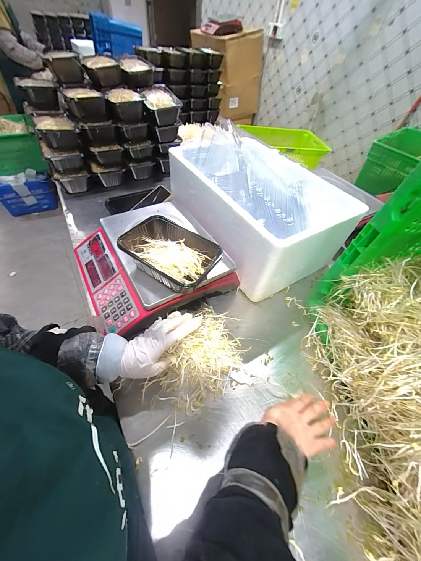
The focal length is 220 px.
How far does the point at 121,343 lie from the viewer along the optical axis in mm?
371

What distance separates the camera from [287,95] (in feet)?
7.18

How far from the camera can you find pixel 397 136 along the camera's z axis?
1426 mm

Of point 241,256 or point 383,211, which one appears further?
point 241,256

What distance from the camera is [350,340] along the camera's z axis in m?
0.45

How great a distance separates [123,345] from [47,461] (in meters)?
0.20

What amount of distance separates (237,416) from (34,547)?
324 mm

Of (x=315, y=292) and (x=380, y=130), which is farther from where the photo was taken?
(x=380, y=130)

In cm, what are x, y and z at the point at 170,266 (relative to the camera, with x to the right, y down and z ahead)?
(-7.9, -2.7, 42.8)

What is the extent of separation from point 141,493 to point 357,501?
1.085 feet

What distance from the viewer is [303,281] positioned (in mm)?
629

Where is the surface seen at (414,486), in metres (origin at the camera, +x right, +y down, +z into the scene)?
(0.286, 0.289, 0.304)

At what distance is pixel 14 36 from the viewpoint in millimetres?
1554

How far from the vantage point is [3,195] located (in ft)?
6.06

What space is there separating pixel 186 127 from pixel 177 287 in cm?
116.8

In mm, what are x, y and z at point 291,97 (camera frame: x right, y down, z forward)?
(809, -1821, 2164)

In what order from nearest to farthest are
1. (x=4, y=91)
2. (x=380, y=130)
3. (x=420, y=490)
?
(x=420, y=490)
(x=380, y=130)
(x=4, y=91)

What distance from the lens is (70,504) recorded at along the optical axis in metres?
0.16

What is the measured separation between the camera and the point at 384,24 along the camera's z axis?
4.359 feet

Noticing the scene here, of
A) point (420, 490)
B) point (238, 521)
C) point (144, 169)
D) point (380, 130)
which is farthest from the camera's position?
point (380, 130)

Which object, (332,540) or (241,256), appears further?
(241,256)

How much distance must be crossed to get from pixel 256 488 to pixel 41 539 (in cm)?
22.2

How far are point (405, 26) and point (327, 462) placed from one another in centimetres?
219.8
